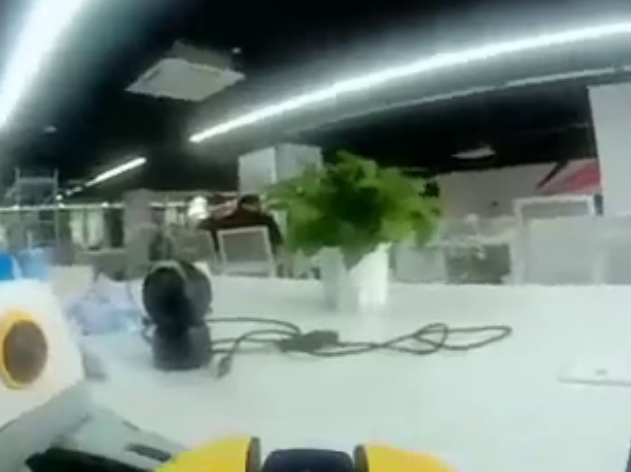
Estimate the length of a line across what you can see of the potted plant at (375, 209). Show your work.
Real span ≈ 26.0 cm
Opposite edges: (314, 255), (417, 179)
Span in pixels = √((417 − 314)² + (255 − 179)²) = 128 px
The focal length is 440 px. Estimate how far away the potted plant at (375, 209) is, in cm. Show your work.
Distance from the camera = focal length × real span ÷ span in pixels = 440 × 26.0 ÷ 128 = 89.4 cm
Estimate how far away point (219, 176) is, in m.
5.55
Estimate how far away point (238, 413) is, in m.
0.39
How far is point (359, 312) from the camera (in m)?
0.89
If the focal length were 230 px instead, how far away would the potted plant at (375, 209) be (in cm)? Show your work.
Distance from the camera = focal length × real span ÷ span in pixels = 230 × 26.0 ÷ 128 = 46.7 cm
